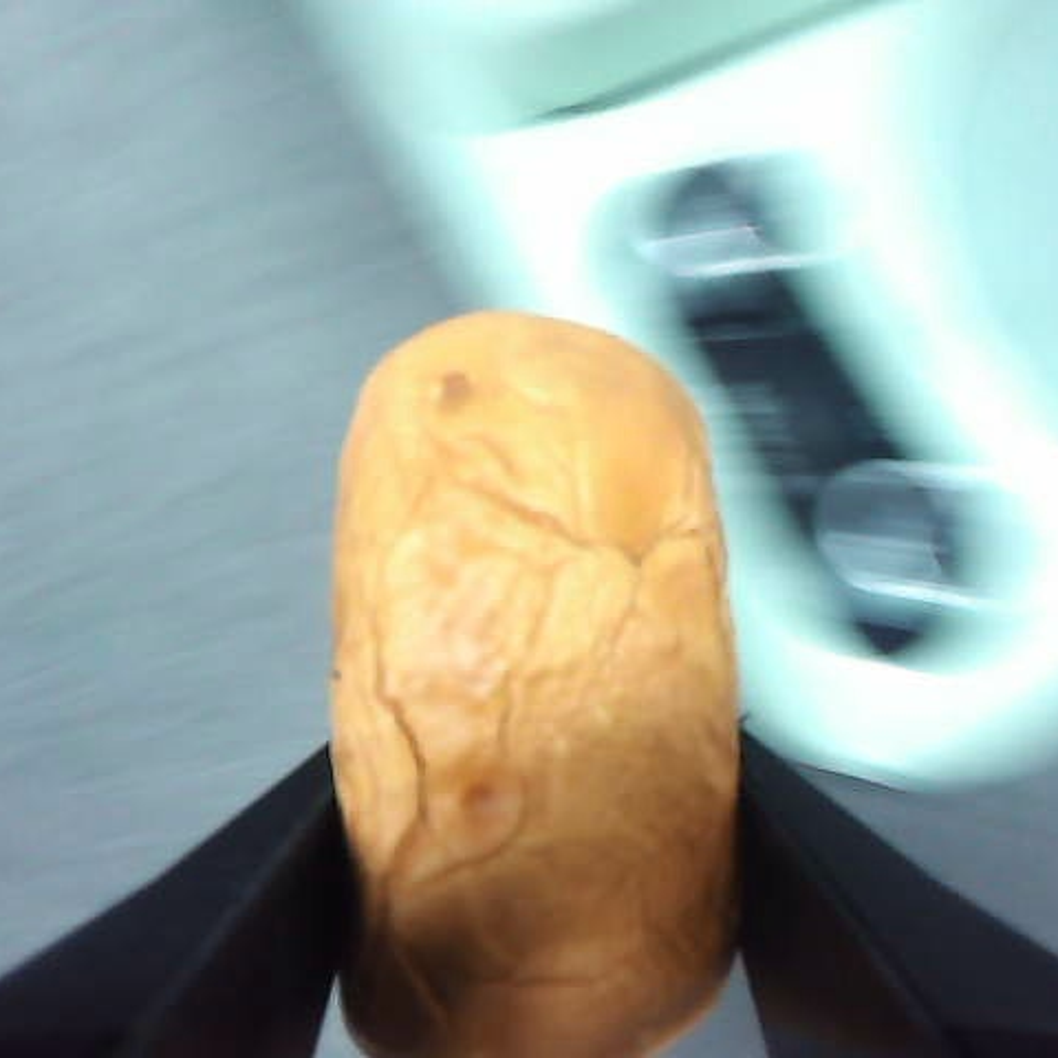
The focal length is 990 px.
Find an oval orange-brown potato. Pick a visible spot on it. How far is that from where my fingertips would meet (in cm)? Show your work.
Where the fingertips would meet: at (543, 764), depth: about 12.3 cm
Oval orange-brown potato: at (534, 715), depth: about 9.3 cm
Ahead = object depth - fingertip depth = 9.3 - 12.3 = -3.0 cm
Right of the fingertips: about -0.1 cm
Down from the fingertips: about -1.2 cm
Straight-line distance = sqrt(ahead^2 + right^2 + down^2) = sqrt((-3.0)^2 + (-0.1)^2 + (-1.2)^2) = 3.2 cm
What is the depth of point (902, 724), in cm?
21.4
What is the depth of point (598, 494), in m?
0.103
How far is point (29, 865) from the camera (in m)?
0.231
